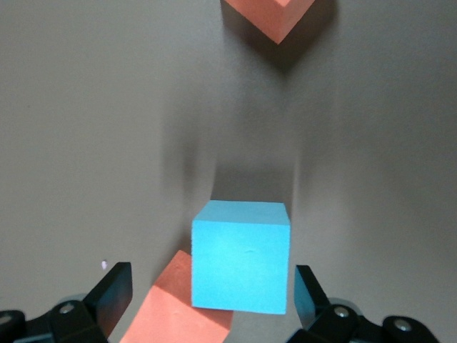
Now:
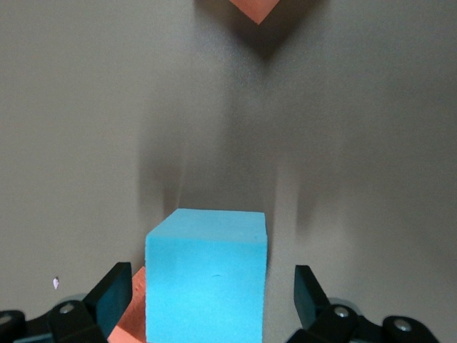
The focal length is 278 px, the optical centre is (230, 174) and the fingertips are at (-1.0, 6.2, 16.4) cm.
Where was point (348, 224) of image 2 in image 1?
[354, 212]
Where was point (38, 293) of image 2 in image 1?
[89, 273]
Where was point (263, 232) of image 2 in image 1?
[285, 217]
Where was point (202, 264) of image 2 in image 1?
[238, 242]
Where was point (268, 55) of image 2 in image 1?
[286, 70]
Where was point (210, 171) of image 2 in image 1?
[237, 168]
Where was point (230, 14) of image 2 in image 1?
[254, 36]
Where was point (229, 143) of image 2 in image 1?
[253, 144]
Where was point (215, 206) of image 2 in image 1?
[241, 198]
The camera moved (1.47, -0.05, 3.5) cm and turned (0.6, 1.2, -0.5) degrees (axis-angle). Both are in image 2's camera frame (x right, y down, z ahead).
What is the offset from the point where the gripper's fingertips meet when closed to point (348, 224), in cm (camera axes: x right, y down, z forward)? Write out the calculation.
In image 1: (354, 212)
Lens distortion: small
With the camera's turn undone = (354, 212) rotated by (-0.6, -1.2, 0.5) degrees = (347, 216)
Disparity in y = 216 - 224 = -8 px, too small to triangulate
Estimated depth ≈ 18.6 cm
Right of the camera = (x - centre x) * depth / focal length = (348 - 230) * 18.6 / 278 = 7.9 cm
Down from the camera = (y - centre y) * depth / focal length = (224 - 174) * 18.6 / 278 = 3.3 cm
Offset = (right, down, depth) - fingertips = (7.9, 3.3, 18.6) - (-1.0, 6.2, 16.4) = (8.9, -2.9, 2.2) cm
If I closed now, would that point be between the fingertips? no
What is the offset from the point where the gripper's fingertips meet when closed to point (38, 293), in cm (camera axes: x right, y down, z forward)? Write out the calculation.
In image 1: (89, 273)
Lens distortion: small
With the camera's turn undone = (89, 273) rotated by (-0.6, -1.2, 0.5) degrees = (80, 276)
Disparity in x = 80 - 38 = 42 px
Pixels from centre = 80 - 230 = -150 px
Depth = (focal length * move right - pixels from centre * move ahead) / disparity = (278 * 1.47 - (-150) * 3.5) / 42 = (408.66 - (-525)) / 42 = 933.66 / 42 = 22.2 cm
Right of the camera ≈ -15.5 cm
Down from the camera ≈ 9.6 cm
Offset = (right, down, depth) - fingertips = (-15.5, 9.6, 22.2) - (-1.0, 6.2, 16.4) = (-14.5, 3.4, 5.8) cm
If I closed now, would that point be between the fingertips? no
